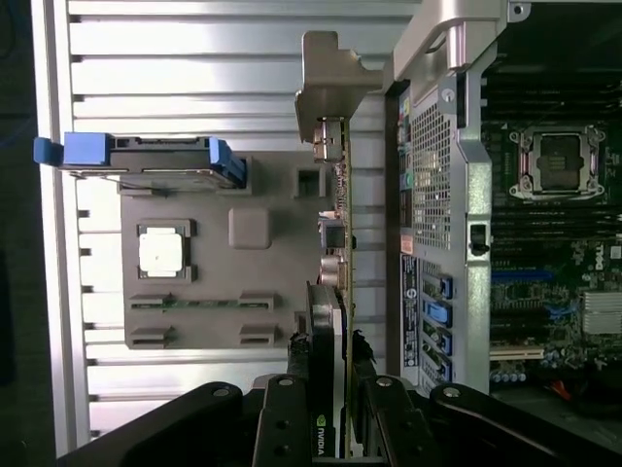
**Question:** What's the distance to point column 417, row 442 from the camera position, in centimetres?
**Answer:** Approximately 7.8 cm.

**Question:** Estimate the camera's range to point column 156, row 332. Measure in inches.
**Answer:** 15.1 in or so.

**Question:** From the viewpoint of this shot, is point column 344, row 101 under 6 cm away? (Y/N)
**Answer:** N

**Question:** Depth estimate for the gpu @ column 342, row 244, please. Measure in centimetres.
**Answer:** About 14.5 cm.

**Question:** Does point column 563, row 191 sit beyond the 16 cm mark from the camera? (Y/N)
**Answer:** Y

